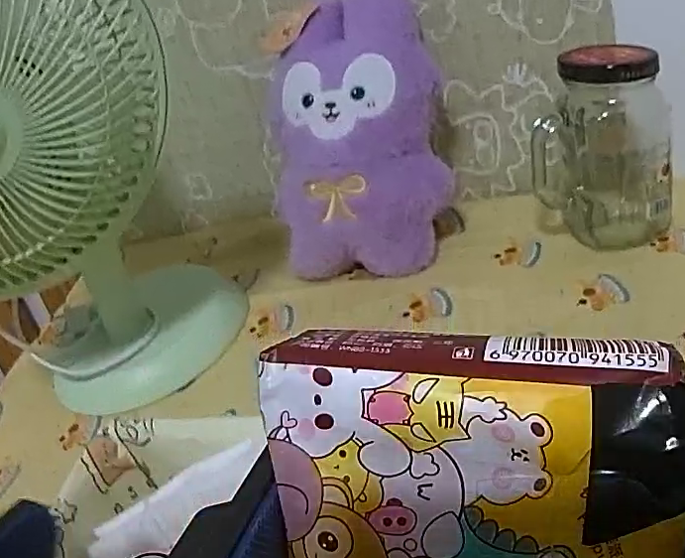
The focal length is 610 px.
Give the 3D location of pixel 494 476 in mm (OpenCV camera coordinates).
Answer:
(23, 31, 90)

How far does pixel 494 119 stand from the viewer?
502mm

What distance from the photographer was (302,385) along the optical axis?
101 mm

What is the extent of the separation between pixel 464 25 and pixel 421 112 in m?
0.10

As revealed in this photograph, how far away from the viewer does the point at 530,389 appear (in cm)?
8.9

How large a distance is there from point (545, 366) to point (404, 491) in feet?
0.10

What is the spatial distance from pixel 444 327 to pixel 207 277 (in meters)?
0.21

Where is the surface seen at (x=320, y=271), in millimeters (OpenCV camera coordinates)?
(-17, -6, 477)

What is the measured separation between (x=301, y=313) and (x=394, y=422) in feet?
1.18

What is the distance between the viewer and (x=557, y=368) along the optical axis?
9.1 cm

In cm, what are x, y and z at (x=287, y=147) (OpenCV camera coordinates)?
(-4.4, -9.9, 46.1)

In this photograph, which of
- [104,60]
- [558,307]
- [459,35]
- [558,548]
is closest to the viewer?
[558,548]

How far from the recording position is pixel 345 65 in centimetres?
43.4

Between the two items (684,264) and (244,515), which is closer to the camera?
(244,515)

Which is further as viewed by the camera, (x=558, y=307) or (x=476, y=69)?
(x=476, y=69)

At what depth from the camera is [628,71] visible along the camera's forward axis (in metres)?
0.35

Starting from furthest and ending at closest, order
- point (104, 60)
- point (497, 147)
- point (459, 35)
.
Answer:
1. point (497, 147)
2. point (459, 35)
3. point (104, 60)

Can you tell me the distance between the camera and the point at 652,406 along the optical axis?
0.08m

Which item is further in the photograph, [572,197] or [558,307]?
[572,197]

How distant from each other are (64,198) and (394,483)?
285mm

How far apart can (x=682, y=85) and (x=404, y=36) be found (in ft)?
0.80

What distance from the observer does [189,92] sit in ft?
1.77

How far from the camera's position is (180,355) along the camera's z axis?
0.42 meters
